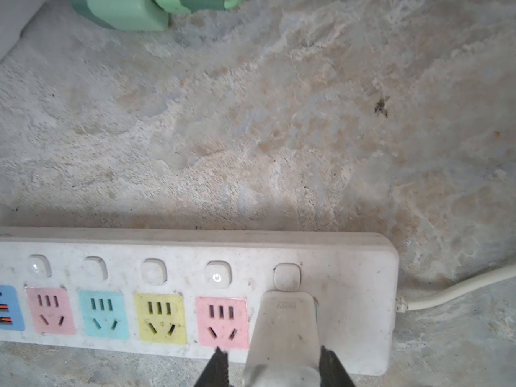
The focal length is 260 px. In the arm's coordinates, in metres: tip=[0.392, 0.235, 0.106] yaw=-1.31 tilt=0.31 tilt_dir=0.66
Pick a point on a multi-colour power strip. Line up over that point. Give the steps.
Multi-colour power strip: at (162, 292)
Where the gripper would land: (279, 341)
Offset right in the picture ≈ -0.083 m
Offset up in the picture ≈ -0.009 m, ignoring height (the point only appears above the landing spot because of the viewpoint)
Picture right, in the arm's axes = (cos(yaw), sin(yaw)) = (cos(-1.31), sin(-1.31)) = (0.258, -0.966)
Picture up, in the arm's axes = (-sin(yaw), cos(yaw)) = (0.966, 0.258)
Move = offset right × picture right + offset up × picture up = -0.083 × (0.258, -0.966) + (-0.009) × (0.966, 0.258) = (-0.030, 0.078) m
New position = tip + move = (0.392, 0.235) + (-0.030, 0.078) = (0.362, 0.313) m
Distance to move = √((-0.030)² + 0.078²) = 0.084 m
Lined up already (within 0.02 m)? 0.084 ≥ 0.02, so no
